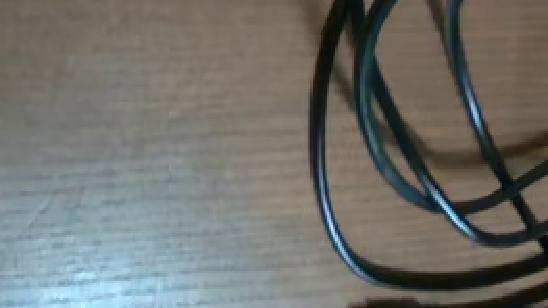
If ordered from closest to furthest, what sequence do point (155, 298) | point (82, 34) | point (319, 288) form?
point (82, 34), point (155, 298), point (319, 288)

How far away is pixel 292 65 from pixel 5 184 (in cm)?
9.1

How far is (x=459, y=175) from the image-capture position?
240mm

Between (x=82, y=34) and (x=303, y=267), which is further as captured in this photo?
(x=303, y=267)

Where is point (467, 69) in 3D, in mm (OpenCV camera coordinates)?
(64, -28, 231)

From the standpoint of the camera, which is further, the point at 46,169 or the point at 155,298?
the point at 155,298

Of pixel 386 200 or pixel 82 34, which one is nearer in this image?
pixel 82 34

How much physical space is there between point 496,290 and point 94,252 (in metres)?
0.152

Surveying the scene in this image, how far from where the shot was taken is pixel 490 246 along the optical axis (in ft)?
0.819

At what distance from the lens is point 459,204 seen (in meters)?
0.241

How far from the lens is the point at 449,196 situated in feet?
0.788

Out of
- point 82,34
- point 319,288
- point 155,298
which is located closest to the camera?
point 82,34

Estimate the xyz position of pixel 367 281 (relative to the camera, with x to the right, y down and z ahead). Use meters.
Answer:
(0.032, 0.045, 0.235)

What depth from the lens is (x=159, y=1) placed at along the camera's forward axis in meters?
0.190

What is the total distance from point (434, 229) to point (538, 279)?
0.183ft

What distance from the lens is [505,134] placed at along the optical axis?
24.3 cm

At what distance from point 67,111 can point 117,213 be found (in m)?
0.033

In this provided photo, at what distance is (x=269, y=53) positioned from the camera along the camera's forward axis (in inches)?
8.07

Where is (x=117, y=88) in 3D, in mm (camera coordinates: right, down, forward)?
(-44, -18, 191)

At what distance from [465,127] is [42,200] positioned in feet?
0.463

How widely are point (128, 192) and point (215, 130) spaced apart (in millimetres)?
32

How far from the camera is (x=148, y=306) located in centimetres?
20.8

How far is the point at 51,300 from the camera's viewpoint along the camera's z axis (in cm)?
19.6
